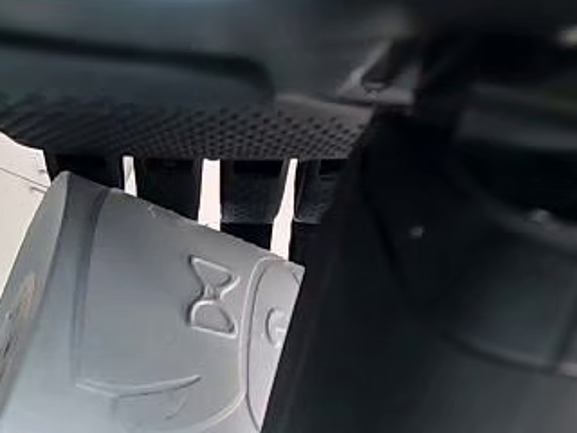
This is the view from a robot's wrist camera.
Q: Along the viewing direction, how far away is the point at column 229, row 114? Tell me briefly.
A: 7.2 centimetres from the camera.
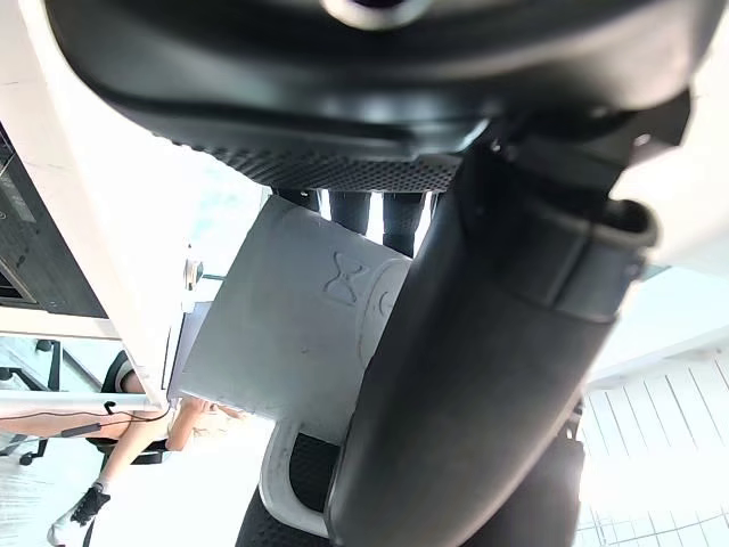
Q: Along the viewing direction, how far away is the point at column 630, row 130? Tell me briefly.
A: 4.5 centimetres from the camera.
